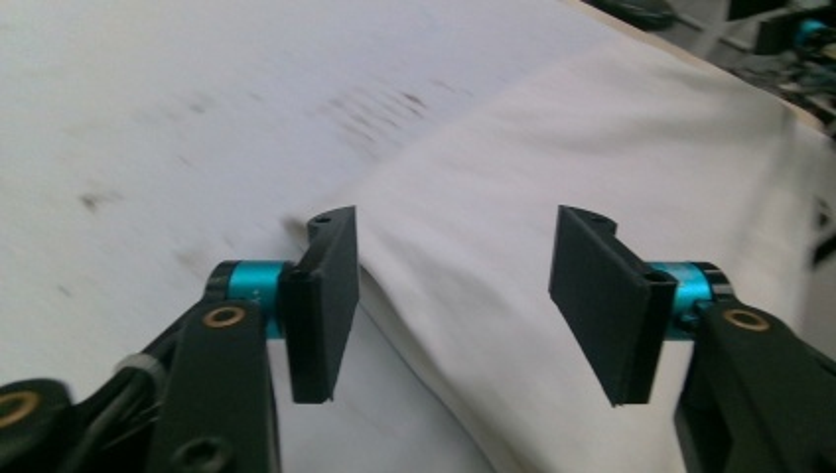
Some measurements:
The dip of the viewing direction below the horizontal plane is 47 degrees.
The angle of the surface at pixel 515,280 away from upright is 89 degrees.
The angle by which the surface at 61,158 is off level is 0 degrees.
